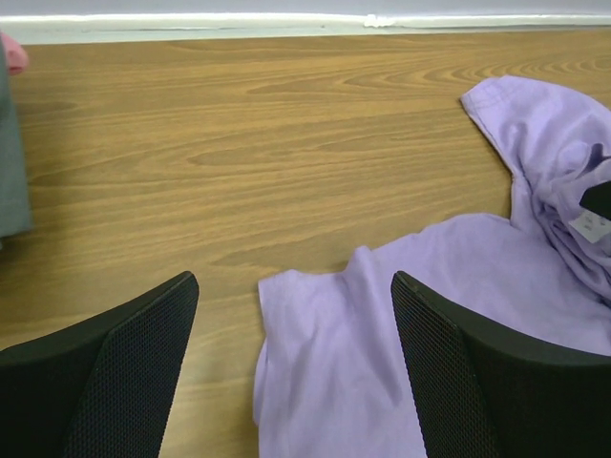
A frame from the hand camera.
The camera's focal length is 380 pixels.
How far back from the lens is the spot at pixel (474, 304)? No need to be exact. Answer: 0.30 meters.
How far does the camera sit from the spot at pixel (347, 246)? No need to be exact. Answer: 0.31 meters.
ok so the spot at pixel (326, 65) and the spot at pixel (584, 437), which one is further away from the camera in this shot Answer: The spot at pixel (326, 65).
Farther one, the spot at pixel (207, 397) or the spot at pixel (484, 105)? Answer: The spot at pixel (484, 105).
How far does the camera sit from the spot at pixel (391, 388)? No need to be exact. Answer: 0.25 meters.
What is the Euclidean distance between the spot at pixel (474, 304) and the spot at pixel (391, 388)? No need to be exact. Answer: 0.11 meters.
